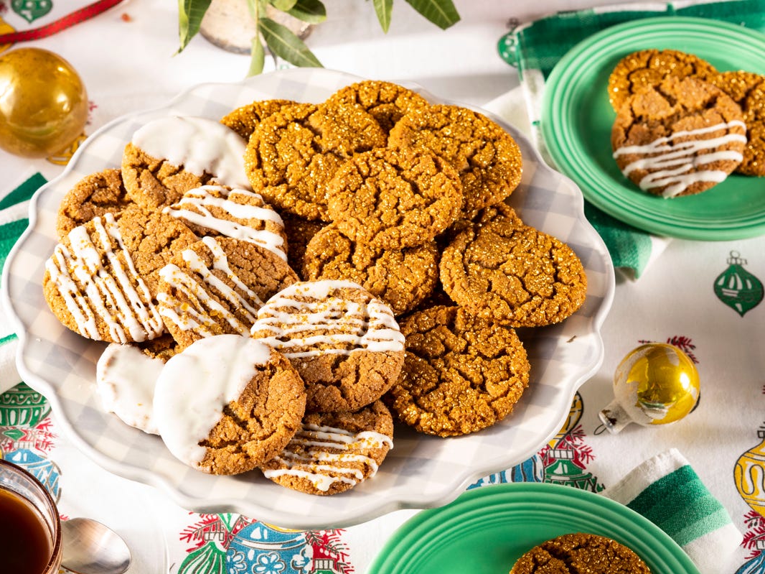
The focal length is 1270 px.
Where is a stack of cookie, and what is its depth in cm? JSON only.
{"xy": [307, 279], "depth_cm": 63.0}
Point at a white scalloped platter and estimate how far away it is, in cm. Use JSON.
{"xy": [412, 452], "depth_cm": 60.0}
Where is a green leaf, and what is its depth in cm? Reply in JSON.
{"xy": [286, 44], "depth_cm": 73.5}
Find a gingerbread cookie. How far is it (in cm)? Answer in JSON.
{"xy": [334, 342], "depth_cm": 59.9}
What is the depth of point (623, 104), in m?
0.747
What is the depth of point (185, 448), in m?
0.570
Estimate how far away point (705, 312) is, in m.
0.724
